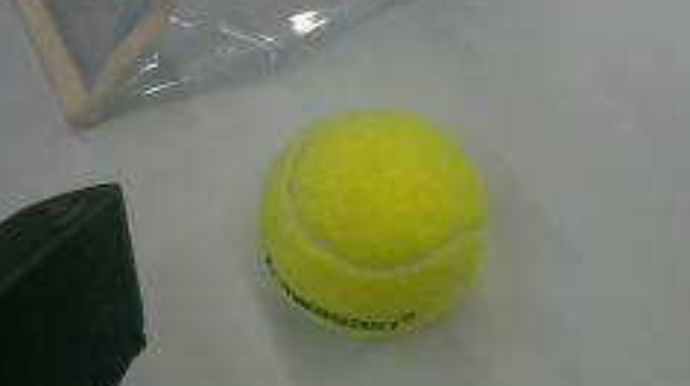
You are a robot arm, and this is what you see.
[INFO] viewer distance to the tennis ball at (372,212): 160 mm
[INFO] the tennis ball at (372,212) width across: 61 mm
